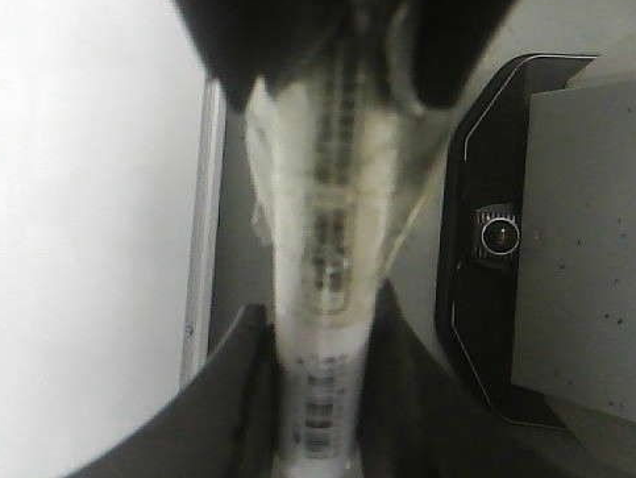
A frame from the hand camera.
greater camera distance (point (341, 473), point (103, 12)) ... Point (103, 12)
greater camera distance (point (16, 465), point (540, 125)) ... Point (540, 125)
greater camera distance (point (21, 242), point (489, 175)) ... Point (489, 175)
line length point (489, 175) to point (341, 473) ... 76.1 centimeters
